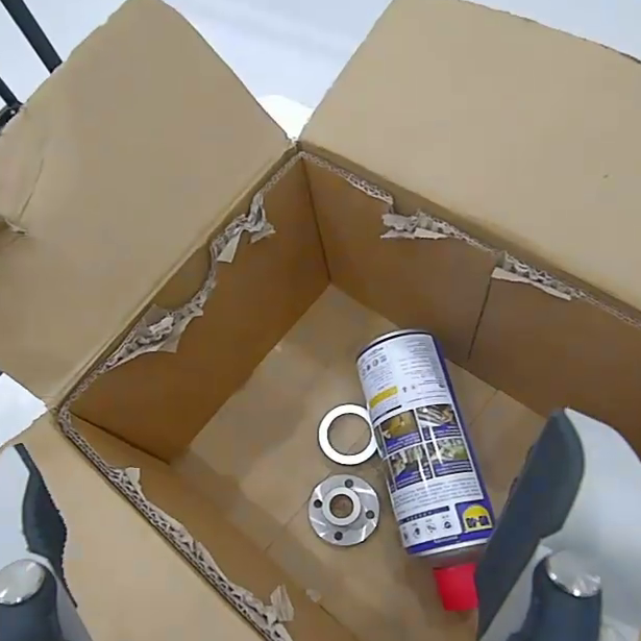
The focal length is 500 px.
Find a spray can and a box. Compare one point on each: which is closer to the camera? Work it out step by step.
Spray can: at (418, 455), depth ≈ 33.8 cm
Box: at (589, 187), depth ≈ 25.7 cm
Depths: 25.7 < 33.8
Answer: box
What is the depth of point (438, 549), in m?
0.32
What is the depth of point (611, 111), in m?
0.26
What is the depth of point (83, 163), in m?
0.29
